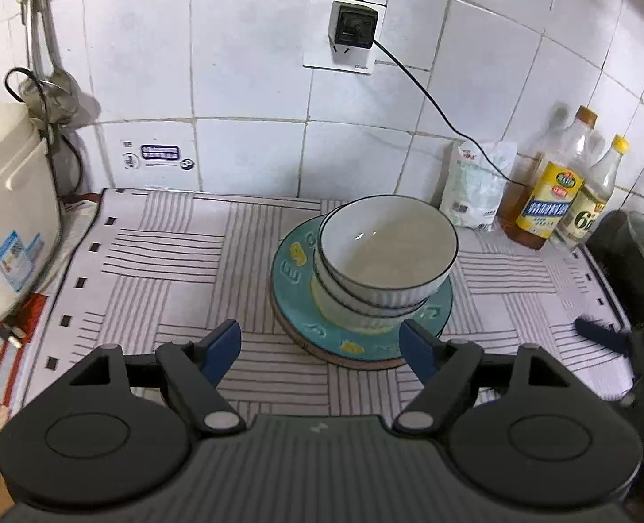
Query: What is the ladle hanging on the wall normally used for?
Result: It is normally used for scooping and serving liquids such as soup.
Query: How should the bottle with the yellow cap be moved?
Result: Grip it firmly around the body and keep it upright so that it doesn't tip or spill.
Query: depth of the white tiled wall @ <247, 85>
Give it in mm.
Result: 357
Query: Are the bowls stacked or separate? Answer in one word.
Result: Stacked
